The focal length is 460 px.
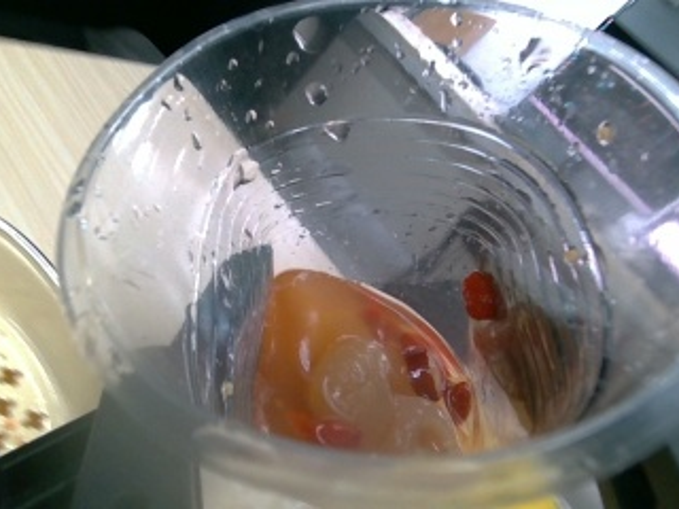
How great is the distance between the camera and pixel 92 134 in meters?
0.424

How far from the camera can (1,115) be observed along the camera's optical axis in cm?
37.0

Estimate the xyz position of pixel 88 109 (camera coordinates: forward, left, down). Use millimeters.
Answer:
(442, 244, -141)

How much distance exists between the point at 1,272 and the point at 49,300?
0.86 inches

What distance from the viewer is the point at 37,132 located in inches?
15.08

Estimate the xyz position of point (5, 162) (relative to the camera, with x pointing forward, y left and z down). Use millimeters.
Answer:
(346, 255, -70)

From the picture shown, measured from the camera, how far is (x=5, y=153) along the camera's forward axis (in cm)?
35.0

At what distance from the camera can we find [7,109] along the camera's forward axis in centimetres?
37.8

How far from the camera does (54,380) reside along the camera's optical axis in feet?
0.576

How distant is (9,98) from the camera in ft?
1.272

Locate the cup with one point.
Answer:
(395, 264)

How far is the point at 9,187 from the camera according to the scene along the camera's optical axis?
0.335m
